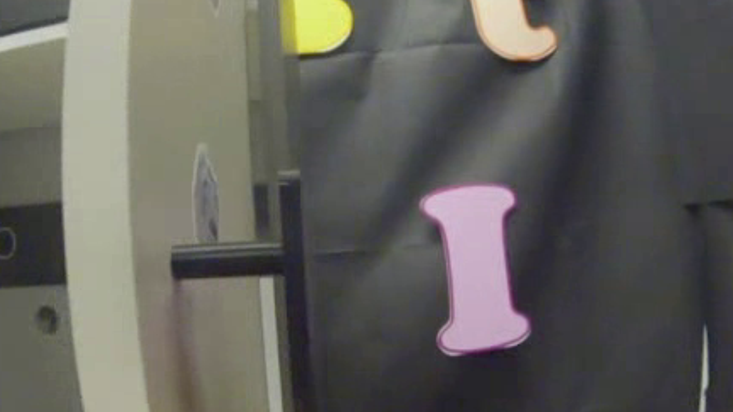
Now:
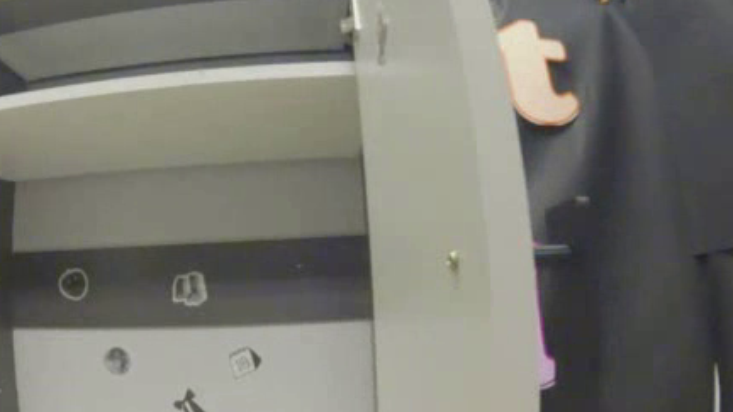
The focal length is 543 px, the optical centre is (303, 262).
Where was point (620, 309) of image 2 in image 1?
[597, 263]
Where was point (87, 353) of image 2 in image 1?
[17, 313]
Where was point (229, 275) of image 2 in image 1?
hidden
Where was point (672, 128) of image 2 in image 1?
[662, 67]
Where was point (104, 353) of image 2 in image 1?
[34, 312]
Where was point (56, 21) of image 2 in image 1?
out of view
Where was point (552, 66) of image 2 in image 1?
out of view
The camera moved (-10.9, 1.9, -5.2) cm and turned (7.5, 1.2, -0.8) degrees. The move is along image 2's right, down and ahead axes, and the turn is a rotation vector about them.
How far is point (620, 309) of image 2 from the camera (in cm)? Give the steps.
Same point in image 1: (597, 263)
Lens distortion: too large to triangulate
Depth ≈ 91.6 cm
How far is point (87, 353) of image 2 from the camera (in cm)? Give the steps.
Same point in image 1: (17, 313)
Lens distortion: too large to triangulate
Depth ≈ 69.8 cm
